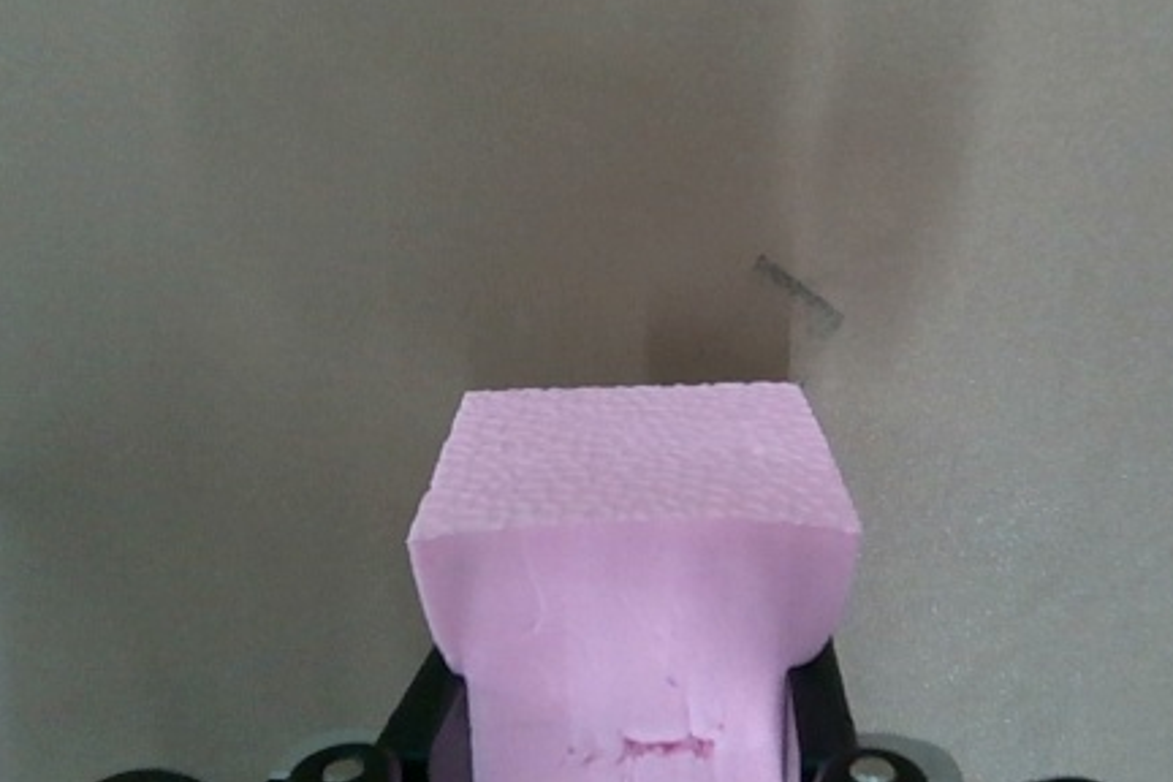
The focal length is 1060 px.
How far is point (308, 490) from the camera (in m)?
0.22
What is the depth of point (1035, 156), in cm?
18.8
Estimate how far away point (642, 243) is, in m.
0.20
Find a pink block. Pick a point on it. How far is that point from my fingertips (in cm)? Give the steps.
Where the fingertips would meet: at (634, 724), depth ~ 16.4 cm
Pink block: at (634, 552), depth ~ 13.8 cm
Ahead = object depth - fingertip depth = 13.8 - 16.4 = -2.6 cm
Right of the fingertips ~ 0.2 cm
Down from the fingertips ~ -3.3 cm
Distance = sqrt(ahead**2 + right**2 + down**2) = sqrt((-2.6)**2 + 0.2**2 + (-3.3)**2) = 4.2 cm
